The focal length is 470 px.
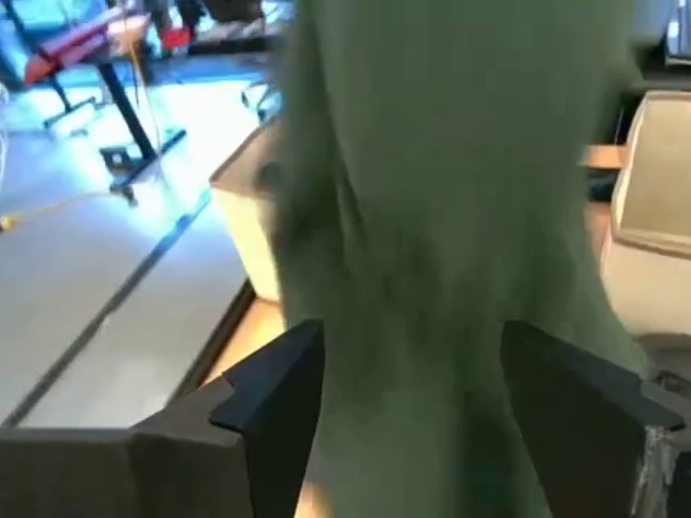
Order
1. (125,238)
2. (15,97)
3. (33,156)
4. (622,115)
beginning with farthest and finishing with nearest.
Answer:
(15,97)
(33,156)
(125,238)
(622,115)

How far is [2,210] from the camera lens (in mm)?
2946

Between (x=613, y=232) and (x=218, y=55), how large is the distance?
2.161 metres

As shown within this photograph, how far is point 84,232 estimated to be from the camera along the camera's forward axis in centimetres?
262.8

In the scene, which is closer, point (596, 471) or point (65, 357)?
point (596, 471)

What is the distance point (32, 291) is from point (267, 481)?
2.691 m

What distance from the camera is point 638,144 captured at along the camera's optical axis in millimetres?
590

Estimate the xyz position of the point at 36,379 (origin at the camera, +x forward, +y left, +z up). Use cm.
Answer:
(186.1, 121.6, -47.4)

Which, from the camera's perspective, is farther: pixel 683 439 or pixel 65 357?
pixel 65 357

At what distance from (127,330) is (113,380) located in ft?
0.843

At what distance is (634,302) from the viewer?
406 mm

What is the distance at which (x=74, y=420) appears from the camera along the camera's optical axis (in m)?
1.684

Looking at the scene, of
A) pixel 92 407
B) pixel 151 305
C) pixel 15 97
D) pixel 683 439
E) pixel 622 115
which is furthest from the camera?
pixel 15 97

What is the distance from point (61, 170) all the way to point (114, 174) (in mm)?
475

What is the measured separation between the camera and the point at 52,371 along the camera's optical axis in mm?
1884

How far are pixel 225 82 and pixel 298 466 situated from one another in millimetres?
4458

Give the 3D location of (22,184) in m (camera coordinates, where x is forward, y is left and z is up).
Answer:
(3.185, 2.168, 0.497)

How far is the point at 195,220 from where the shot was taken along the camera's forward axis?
2556mm

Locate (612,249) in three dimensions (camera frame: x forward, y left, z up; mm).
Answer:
(391, -230, 8)

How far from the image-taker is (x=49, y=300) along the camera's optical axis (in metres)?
2.225

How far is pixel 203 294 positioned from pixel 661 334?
1.924 metres

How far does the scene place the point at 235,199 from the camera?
1.830ft

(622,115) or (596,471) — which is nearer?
(596,471)
